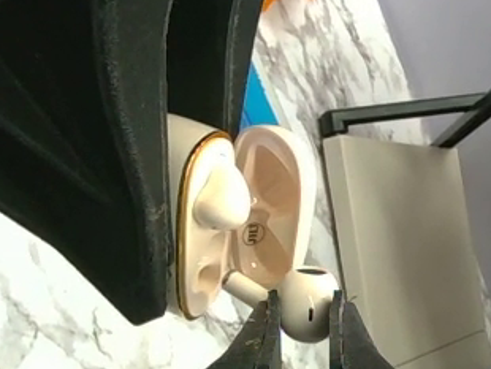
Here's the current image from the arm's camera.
Could you tell me how far apart the charging case at (274, 162) and the earbud at (222, 206) really are? Answer: 20 mm.
Can the hand, opened 30 mm, get around the earbud at (222, 206)? Write 1 for yes and 0 for no. Answer: 1
What's the depth to the earbud at (222, 206)? Answer: 142 mm.
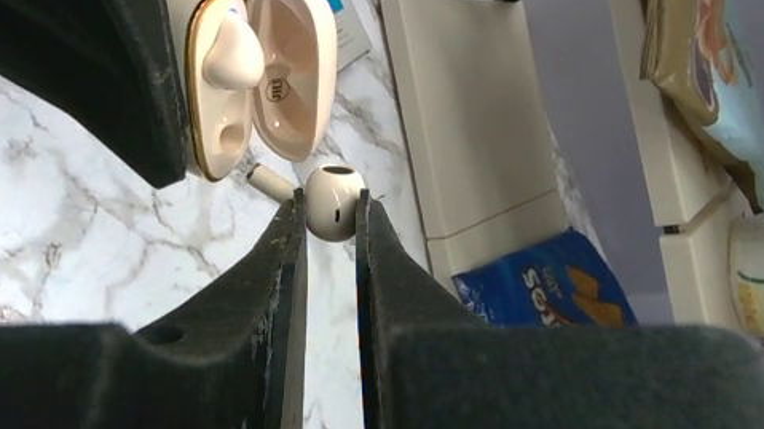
Could you tell me how far apart the earbud at (233, 64) and the charging case at (289, 16) really are? Answer: 19 mm.
What's the depth to the earbud at (233, 64)? Answer: 136 mm.
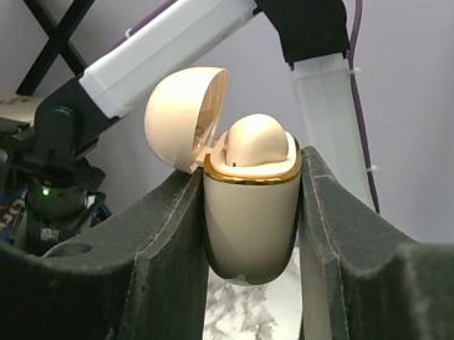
Could you tell me how far apart the charging case at (253, 198) and the earbud at (255, 136) really are? Answer: 19 mm.
What's the depth to the earbud at (255, 136)? Answer: 116 mm.
